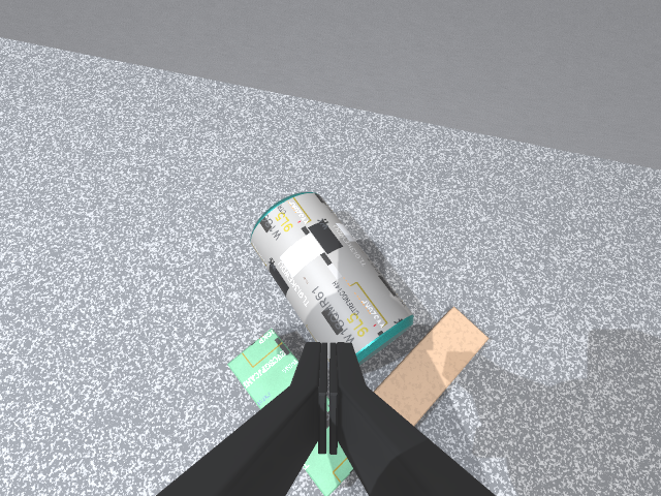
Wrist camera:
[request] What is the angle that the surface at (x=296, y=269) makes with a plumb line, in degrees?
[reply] 53 deg
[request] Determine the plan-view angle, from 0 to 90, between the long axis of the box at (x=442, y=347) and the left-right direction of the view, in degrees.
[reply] 44 deg
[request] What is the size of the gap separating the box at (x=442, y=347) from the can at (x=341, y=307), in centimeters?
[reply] 1.4 centimetres
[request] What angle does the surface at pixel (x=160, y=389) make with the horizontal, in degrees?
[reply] 0 deg
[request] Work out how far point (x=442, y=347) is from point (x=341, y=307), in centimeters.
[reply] 9.3 centimetres
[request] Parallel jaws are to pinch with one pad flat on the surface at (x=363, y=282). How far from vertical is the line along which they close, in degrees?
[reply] 18 deg
